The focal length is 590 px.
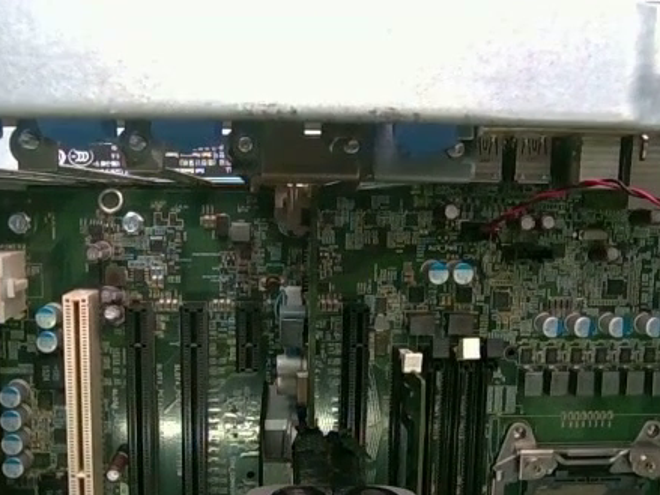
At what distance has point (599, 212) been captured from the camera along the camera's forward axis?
0.238 meters

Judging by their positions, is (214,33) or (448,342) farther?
(448,342)

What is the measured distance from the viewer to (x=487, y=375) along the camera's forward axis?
23.3 cm

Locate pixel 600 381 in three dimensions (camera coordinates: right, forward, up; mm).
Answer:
(108, 240, -53)

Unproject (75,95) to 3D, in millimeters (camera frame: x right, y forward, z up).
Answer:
(-31, 70, 18)

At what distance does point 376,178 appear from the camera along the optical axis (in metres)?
0.118

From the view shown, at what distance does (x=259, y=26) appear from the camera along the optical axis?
0.072 metres

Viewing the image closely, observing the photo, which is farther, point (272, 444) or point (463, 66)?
point (272, 444)

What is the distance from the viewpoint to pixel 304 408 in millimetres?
175

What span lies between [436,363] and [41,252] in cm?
15.3

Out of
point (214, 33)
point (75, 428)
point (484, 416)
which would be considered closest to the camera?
point (214, 33)

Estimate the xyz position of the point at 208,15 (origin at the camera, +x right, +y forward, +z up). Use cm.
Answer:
(-1.5, 7.1, 2.8)

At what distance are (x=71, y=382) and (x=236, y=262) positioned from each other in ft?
0.245

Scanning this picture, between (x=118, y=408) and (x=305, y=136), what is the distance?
0.158m

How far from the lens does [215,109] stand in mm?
73

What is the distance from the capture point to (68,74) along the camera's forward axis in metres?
0.070

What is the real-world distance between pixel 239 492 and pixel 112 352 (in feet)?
0.245

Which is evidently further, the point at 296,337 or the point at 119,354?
the point at 119,354

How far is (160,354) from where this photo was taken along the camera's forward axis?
223 millimetres

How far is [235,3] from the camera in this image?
0.235ft

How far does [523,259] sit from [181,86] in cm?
18.9

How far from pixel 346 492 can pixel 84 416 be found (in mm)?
135

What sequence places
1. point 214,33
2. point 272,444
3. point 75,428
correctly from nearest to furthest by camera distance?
point 214,33
point 272,444
point 75,428
